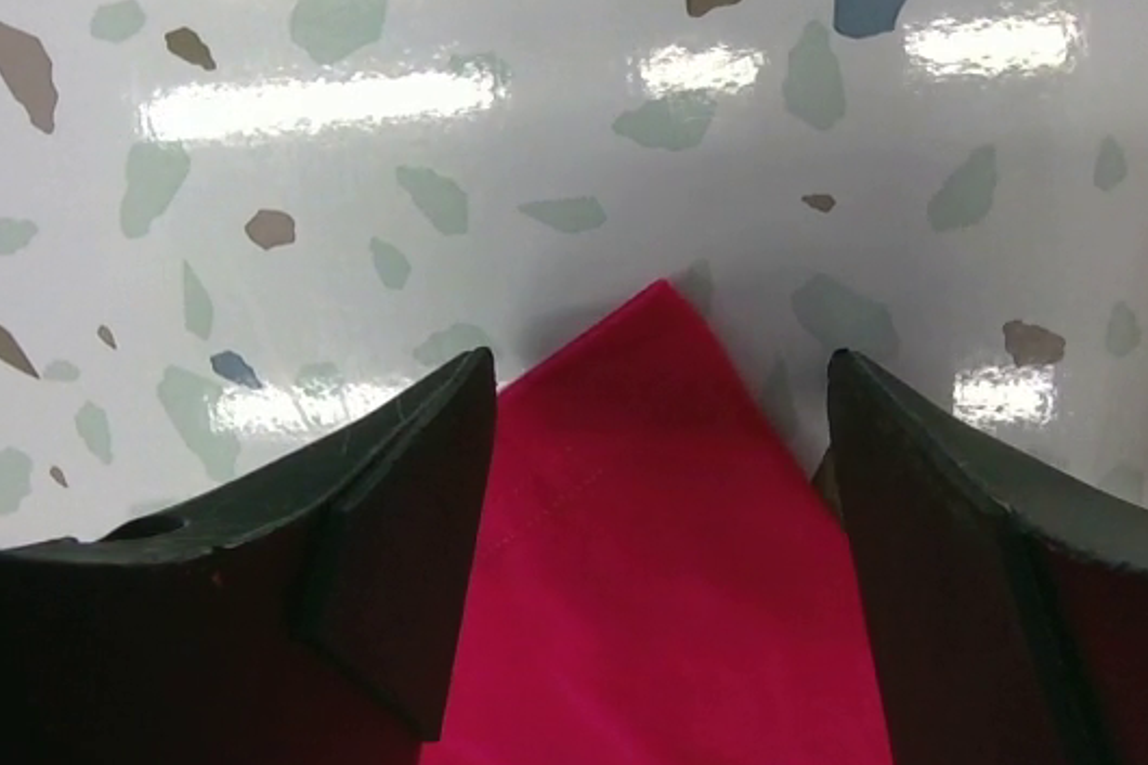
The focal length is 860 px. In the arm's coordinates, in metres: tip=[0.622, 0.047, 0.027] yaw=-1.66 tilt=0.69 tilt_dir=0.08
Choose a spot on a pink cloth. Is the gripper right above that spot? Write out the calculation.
Pink cloth: pixel (661, 623)
Spot straight below the gripper: (664, 361)
Gap right in the image ~ -0.001 m
Gap up in the image ~ -0.055 m
Image right, in the arm's axes = (cos(yaw), sin(yaw)) = (cos(-1.66), sin(-1.66)) = (-0.089, -0.996)
Image up, in the arm's axes = (-sin(yaw), cos(yaw)) = (0.996, -0.089)
Move = gap right * image right + gap up * image up = -0.001 * (-0.089, -0.996) + (-0.055) * (0.996, -0.089) = (-0.055, 0.006) m
Goal = tip + move = (0.622, 0.047) + (-0.055, 0.006) = (0.567, 0.053) m
Length of the move = sqrt((-0.055)**2 + 0.006**2) = 0.055 m
Lined up (within 0.02 m)? 0.055 >= 0.02, so no
